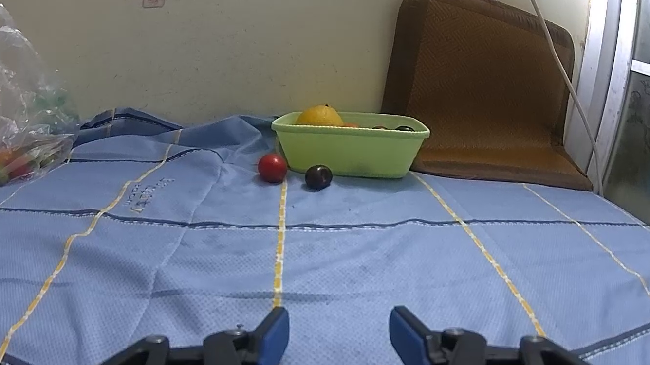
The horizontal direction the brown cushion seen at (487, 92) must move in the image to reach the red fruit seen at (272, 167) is left.
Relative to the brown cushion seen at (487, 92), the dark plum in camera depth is closer.
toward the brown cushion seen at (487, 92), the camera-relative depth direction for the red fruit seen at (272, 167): farther
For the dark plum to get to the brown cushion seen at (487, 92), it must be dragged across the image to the right.
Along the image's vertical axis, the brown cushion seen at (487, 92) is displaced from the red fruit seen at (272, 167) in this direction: up.
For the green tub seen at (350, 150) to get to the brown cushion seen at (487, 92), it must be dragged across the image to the right.
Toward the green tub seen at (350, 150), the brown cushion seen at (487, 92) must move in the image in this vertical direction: down.
